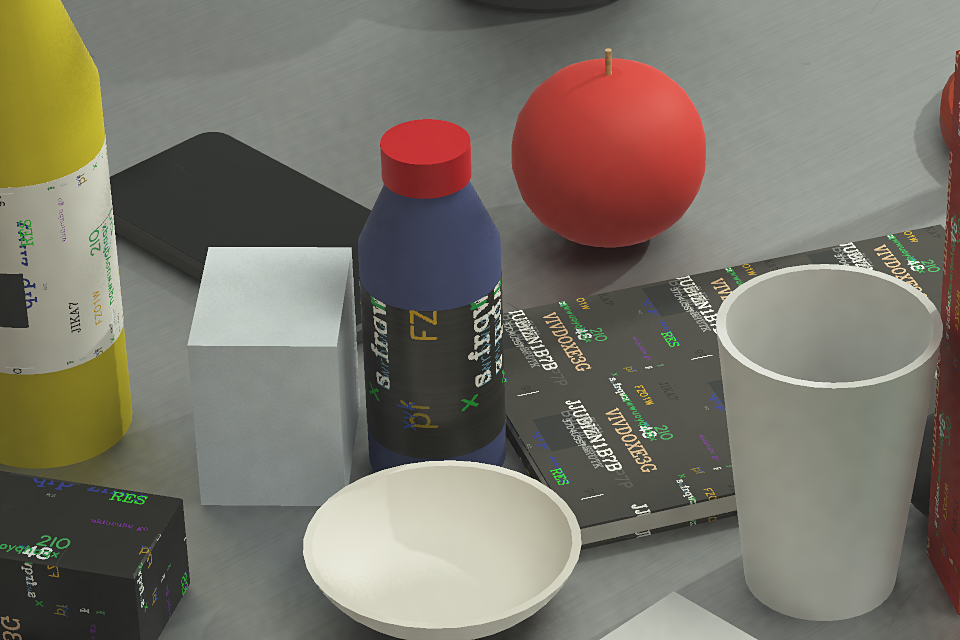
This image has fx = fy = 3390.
### How far is the cup seen at (824, 437) from where the picture was taken? Answer in a sentence.
Looking through the camera, the cup seen at (824, 437) is about 105.8 cm away.

### What depth would a depth sensor at the camera report for the block seen at (274, 375)? Answer in a sentence.
The camera sees the block seen at (274, 375) at a depth of 113.9 cm.

### Give the 3D distance separating the bowl seen at (442, 549) and the cup seen at (824, 437). Answer in a sentence.
As the crow flies, the bowl seen at (442, 549) to the cup seen at (824, 437) is 15.1 cm.

### For the log: distance between the spot at (157, 257) and the bottle seen at (431, 305)? Answer in a sentence.
The segment joining the spot at (157, 257) and the bottle seen at (431, 305) has a length of 20.8 cm.

### Along the viewing direction, how far away is the bottle seen at (431, 305)? Answer in a sentence.
Seen from the camera, the bottle seen at (431, 305) lies at a depth of 112.9 cm.

### What is the direct line distance between the block seen at (274, 375) and the spot at (137, 223)? Answer in a sentence.
As the crow flies, the block seen at (274, 375) to the spot at (137, 223) is 19.2 cm.

